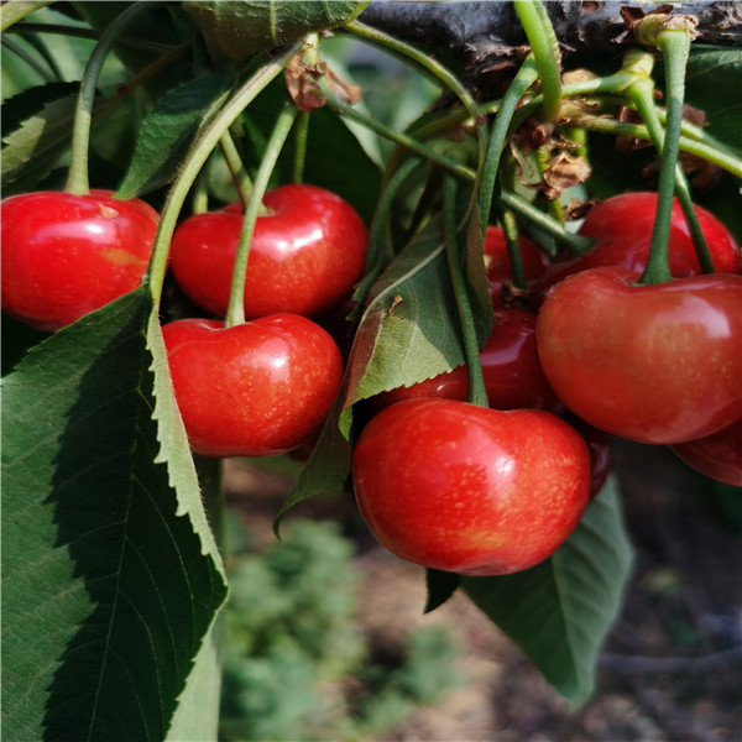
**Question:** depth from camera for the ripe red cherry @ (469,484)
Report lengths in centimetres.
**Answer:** 14.9

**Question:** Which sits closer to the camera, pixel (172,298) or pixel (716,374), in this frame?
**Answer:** pixel (716,374)

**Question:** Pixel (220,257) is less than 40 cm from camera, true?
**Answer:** Yes.

